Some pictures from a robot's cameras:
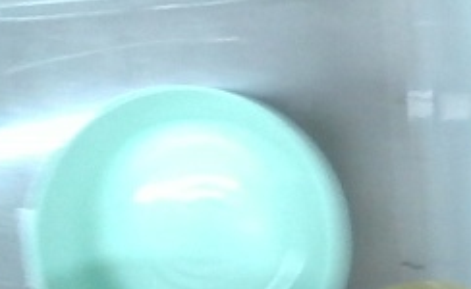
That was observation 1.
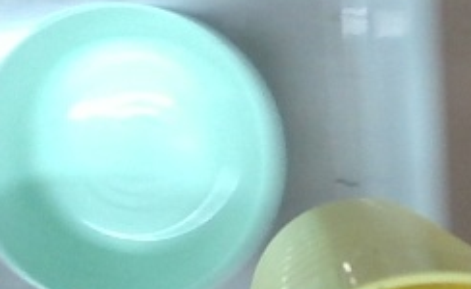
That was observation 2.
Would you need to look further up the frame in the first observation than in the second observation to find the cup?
no

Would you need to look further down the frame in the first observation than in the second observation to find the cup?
yes

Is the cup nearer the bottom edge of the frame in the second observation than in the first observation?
no

